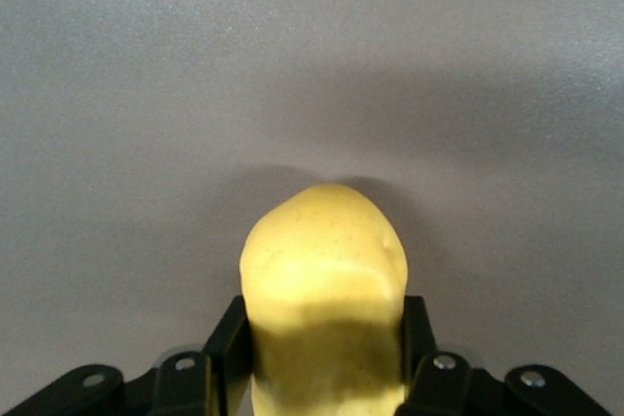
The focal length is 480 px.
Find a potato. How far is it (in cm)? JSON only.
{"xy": [325, 329], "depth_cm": 12.7}
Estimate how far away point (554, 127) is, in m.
0.160
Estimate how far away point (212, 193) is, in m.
0.168
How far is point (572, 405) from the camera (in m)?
0.099
